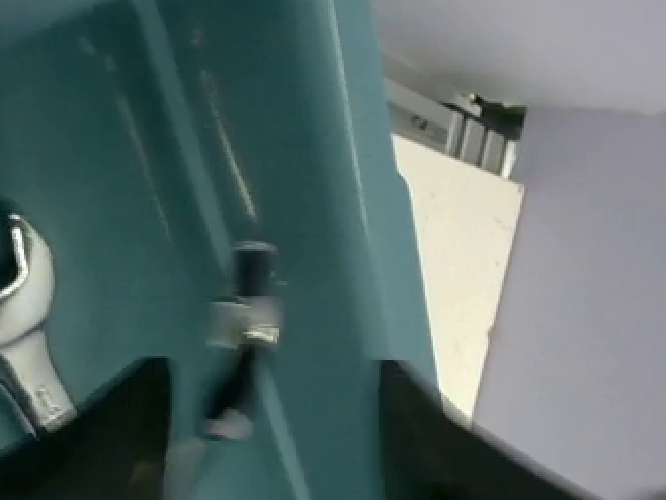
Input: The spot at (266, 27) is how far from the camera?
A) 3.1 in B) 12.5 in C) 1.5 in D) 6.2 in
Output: D
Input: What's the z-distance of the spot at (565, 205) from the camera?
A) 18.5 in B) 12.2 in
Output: A
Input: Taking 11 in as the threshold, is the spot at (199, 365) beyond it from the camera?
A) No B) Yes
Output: A
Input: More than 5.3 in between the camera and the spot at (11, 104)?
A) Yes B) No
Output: A
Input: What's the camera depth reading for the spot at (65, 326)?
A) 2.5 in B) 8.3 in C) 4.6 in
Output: B
